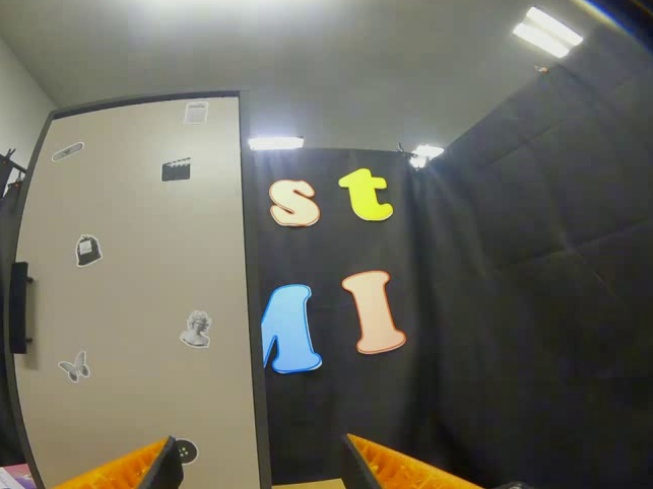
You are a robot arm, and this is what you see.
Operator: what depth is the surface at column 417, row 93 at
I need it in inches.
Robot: 92.7 inches, roughly.
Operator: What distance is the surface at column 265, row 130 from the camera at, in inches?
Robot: Looks like 108.5 inches.
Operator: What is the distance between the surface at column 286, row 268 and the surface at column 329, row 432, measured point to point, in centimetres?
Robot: Roughly 66.0 centimetres in a straight line.
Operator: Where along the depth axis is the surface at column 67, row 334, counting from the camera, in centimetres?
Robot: I'd estimate 31.4 centimetres.
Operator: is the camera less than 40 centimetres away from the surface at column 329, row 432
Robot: No.
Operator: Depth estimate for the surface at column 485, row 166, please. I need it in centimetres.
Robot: That's 86.1 centimetres.
